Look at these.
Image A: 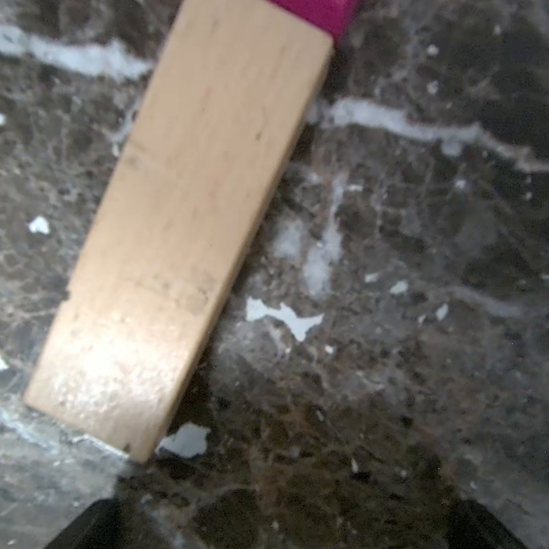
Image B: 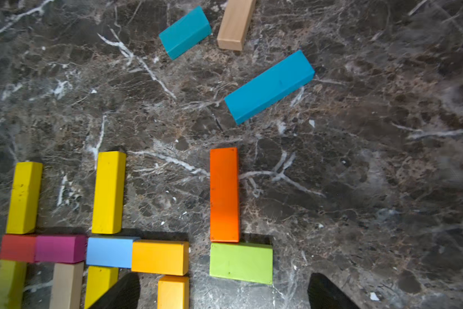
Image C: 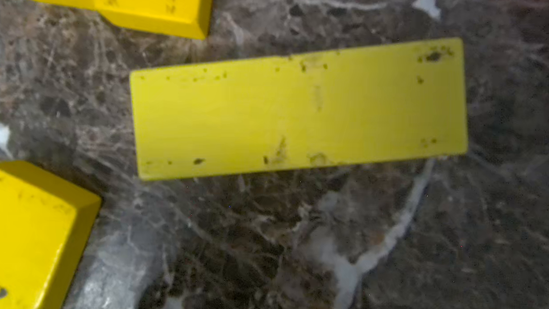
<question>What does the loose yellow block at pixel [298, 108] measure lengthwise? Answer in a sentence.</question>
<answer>In the real world, the longest dimension of the loose yellow block at pixel [298, 108] is about 8.9 centimetres.</answer>
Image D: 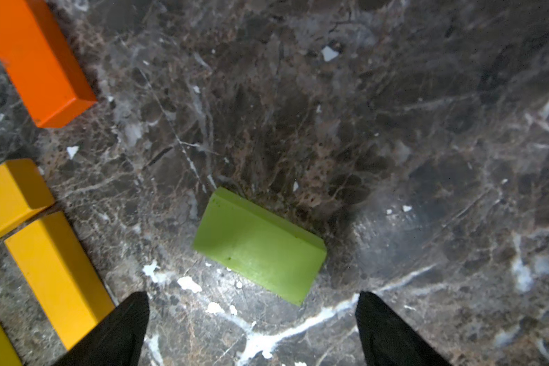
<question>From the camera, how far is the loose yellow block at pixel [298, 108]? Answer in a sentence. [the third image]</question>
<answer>The camera is separated from the loose yellow block at pixel [298, 108] by 8.1 centimetres.</answer>
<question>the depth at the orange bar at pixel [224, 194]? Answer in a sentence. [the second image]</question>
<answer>From the look of it, the orange bar at pixel [224, 194] is 19.3 centimetres from the camera.</answer>
